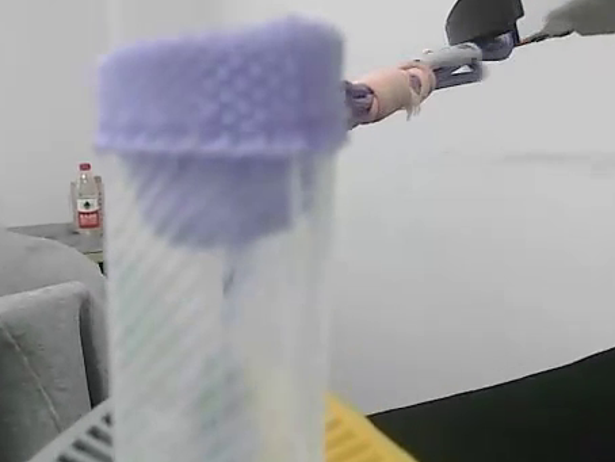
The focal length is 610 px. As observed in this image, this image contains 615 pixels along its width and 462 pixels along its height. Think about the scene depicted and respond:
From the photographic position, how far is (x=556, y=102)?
852 mm

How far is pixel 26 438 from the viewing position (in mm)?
452

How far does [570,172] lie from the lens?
83.9 cm

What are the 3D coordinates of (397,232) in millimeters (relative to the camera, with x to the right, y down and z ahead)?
(173, 2, 1214)

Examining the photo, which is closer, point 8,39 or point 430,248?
point 430,248

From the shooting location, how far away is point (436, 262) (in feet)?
3.627

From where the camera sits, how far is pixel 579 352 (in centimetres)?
84.7

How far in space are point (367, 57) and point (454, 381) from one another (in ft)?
2.143

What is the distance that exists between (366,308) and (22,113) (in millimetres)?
1189

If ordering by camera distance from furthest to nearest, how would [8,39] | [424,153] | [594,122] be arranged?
1. [8,39]
2. [424,153]
3. [594,122]

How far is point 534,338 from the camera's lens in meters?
0.915

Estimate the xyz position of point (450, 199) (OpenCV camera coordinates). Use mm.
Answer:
(240, -53, 1064)

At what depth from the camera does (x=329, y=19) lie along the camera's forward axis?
4.640 ft

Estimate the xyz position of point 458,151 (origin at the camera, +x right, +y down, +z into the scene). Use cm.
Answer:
(24.7, -13.2, 103.9)

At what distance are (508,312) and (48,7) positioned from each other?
1561 mm

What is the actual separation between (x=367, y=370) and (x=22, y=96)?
4.184ft

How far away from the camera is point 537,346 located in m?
0.911

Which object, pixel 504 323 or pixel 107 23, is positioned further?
pixel 107 23

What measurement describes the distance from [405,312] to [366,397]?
263 mm

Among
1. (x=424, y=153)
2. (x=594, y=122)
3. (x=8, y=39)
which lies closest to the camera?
(x=594, y=122)

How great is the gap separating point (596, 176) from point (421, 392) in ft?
1.767

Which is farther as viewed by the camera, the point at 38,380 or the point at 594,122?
the point at 594,122

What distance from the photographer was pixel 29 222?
5.906 feet
